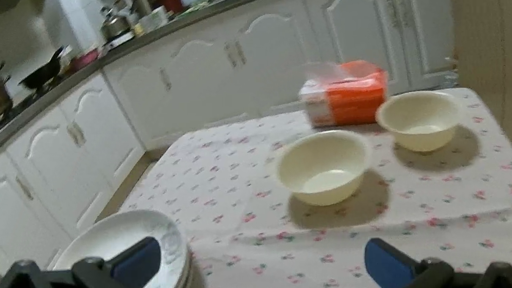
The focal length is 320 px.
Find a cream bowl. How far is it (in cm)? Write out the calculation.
Position in the image: (324, 167)
Opposite edges: (280, 181), (370, 154)
Span in the image = √((370 − 280)² + (181 − 154)²) = 94 px
Actual span ≈ 9.6 cm
Distance from the camera = focal length × actual span / span in the image = 320 × 9.6 / 94 = 32.7 cm
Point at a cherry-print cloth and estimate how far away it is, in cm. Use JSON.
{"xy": [277, 261], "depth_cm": 27.3}
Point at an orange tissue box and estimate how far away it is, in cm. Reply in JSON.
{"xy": [347, 92], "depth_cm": 39.1}
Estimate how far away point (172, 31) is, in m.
1.319
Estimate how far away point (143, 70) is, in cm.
146.0
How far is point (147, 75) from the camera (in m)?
1.475
